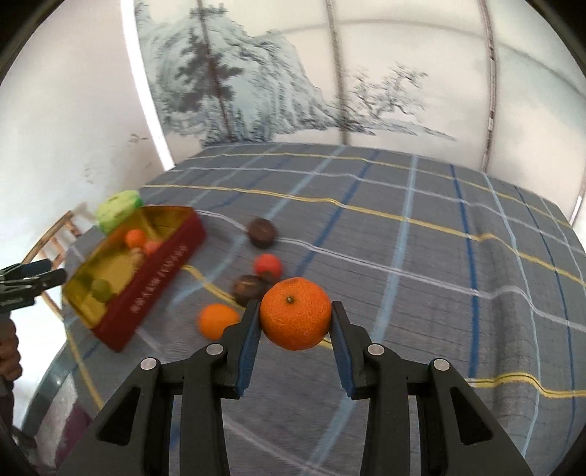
<question>Would the orange near <296, 308> make it through a 6.8 cm-wide passage? Answer in JSON.</question>
<answer>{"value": true}</answer>
<question>In the actual world, the red fruit near <267, 263> is how far from the orange near <296, 308> in centimetres? Round it. Answer in JSON.</question>
<answer>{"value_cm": 14}</answer>
<question>From the camera, how far is the red fruit near <267, 263> in centimetres? Round it. Answer in JSON.</question>
<answer>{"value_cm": 24}</answer>
